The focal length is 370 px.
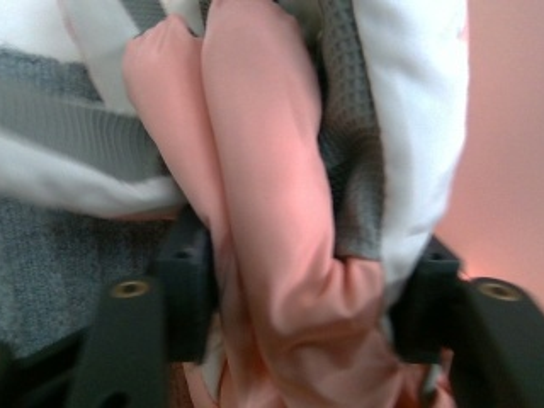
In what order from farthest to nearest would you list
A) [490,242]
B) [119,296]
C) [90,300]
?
1. [490,242]
2. [90,300]
3. [119,296]

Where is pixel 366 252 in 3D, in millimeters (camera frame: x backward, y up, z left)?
(-73, -10, -18)

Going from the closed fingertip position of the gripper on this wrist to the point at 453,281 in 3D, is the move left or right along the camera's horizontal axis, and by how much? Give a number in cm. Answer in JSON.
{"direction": "right", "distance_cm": 3.0}

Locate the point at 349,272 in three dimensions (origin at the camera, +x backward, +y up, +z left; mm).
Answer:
(-73, -13, -15)

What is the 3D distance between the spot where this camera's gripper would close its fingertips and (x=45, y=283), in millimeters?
88

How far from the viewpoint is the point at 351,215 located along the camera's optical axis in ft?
0.245

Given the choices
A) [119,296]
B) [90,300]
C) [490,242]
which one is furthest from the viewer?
[490,242]

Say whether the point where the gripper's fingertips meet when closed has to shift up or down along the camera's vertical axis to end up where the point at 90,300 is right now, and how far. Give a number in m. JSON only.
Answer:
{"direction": "down", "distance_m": 0.025}

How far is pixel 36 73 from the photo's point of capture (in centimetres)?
12.7

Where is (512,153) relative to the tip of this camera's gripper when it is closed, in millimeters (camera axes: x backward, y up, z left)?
(-106, 37, -135)

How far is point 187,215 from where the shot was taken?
0.086m

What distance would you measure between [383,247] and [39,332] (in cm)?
11.8

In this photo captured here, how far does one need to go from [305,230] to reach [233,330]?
3.0 centimetres

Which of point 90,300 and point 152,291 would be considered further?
point 90,300

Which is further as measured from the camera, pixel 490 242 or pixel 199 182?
pixel 490 242

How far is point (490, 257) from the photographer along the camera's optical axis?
0.763 feet

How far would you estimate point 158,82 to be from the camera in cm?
7.5

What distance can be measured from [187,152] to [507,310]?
0.066 m

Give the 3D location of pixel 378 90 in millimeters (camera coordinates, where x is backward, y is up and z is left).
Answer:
(-66, 20, -19)

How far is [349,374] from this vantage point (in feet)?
0.251

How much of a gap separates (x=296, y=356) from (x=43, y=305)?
98 millimetres

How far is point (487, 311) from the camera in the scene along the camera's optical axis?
64mm

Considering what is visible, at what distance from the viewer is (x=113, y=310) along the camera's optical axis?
0.061 m

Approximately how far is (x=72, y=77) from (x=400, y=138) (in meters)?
0.122

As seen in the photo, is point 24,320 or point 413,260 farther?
point 24,320

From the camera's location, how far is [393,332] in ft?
0.261

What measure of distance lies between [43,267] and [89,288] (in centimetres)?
1.9
